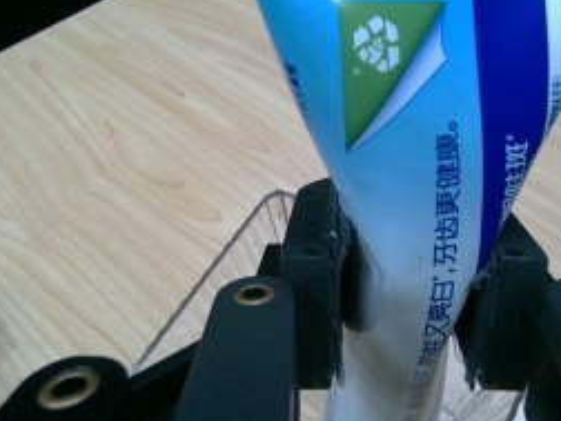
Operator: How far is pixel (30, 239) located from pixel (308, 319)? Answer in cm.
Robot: 30.9 cm
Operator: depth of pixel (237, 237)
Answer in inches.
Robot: 7.2 in
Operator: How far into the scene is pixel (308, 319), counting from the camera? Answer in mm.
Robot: 80 mm
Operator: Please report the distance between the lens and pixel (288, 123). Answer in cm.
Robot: 37.4 cm
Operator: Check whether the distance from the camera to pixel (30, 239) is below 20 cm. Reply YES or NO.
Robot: NO
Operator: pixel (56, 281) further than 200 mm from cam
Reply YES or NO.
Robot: YES
